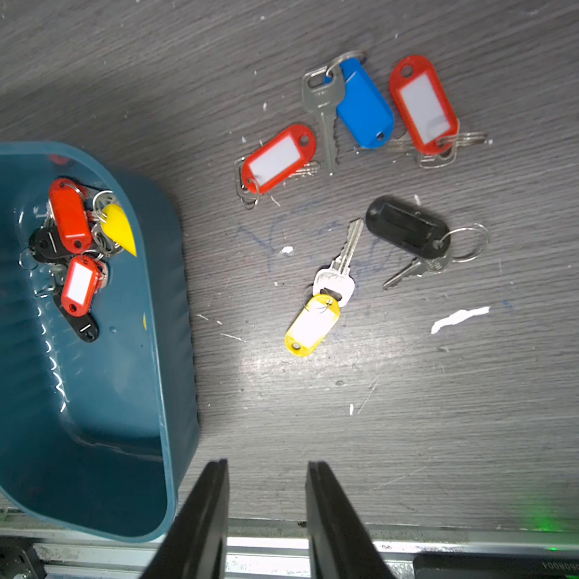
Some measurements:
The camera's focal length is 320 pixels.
camera view, up or down, to get the fingers pointed at the black-tagged key at [397, 222]

up

How far is the black-tagged key at [397, 222] in front of your fingers, counting only the direction they point, in meters? Leave out the unit.

0.124

what is distance of the yellow tag at [317, 318] to the camera
Measure in meters. Leave out the unit.

0.215

Sideways distance, fingertips to the black-tagged key at [397, 222], in meters? Leave out the unit. Count right as positive.

0.069

Determine whether the gripper is lined up with the yellow tag at [317, 318] to a tolerance of 0.05 m. Yes or no?

yes

